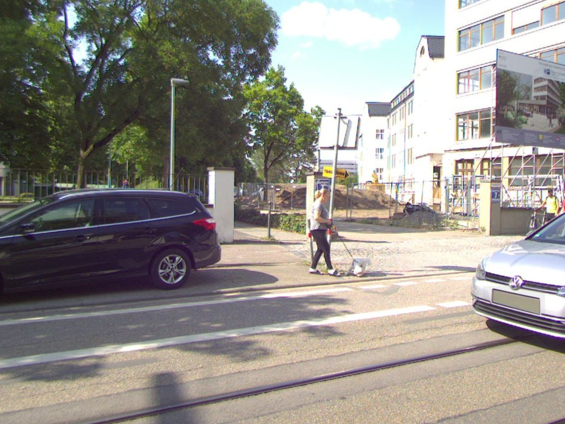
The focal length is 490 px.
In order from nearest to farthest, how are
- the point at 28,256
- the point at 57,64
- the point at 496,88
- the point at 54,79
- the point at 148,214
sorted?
the point at 28,256 < the point at 148,214 < the point at 54,79 < the point at 57,64 < the point at 496,88

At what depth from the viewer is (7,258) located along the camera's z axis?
660 cm

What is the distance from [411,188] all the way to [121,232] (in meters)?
71.5

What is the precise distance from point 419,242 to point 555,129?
10709 millimetres

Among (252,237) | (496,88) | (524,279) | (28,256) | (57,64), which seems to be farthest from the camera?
(496,88)

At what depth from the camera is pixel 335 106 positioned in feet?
32.1

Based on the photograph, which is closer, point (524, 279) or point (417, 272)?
point (524, 279)

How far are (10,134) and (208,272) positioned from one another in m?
15.9

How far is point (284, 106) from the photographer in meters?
41.4

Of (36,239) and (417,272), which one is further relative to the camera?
(417,272)

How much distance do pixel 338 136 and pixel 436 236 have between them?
24.9 feet

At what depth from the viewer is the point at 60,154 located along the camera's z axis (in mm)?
49466

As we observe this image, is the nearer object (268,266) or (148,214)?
(148,214)

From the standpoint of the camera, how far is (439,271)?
9868 millimetres

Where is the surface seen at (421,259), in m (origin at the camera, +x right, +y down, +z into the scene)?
(3.25, 1.05, 11.35)

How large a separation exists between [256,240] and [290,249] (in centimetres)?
148

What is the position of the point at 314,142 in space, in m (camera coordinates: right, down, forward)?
(0.66, -1.40, 10.09)

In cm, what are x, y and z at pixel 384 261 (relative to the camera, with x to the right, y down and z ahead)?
(227, 103, 1081)

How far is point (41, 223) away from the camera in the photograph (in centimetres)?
680

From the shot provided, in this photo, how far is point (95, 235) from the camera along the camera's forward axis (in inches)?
286

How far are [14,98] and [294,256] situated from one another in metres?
11.0

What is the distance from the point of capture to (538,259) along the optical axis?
5239 millimetres

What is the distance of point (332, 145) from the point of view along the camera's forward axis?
9.78 metres
